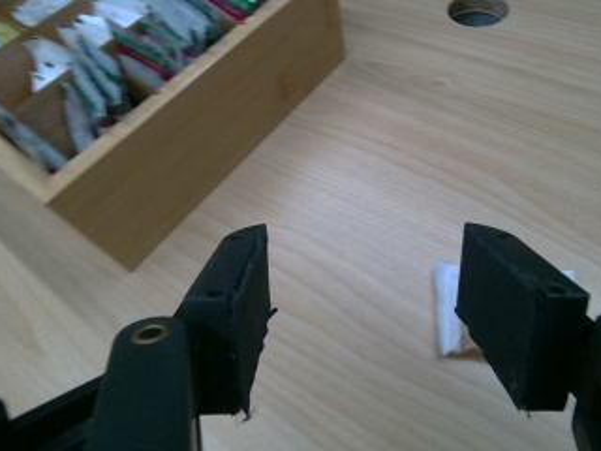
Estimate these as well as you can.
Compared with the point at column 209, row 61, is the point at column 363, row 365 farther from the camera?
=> no
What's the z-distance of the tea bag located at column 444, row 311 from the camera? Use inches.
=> 8.1 inches
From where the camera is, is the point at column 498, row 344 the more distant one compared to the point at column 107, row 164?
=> no
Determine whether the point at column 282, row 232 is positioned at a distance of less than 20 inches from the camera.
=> yes
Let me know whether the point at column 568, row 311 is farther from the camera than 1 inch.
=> yes
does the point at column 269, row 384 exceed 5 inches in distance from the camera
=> yes
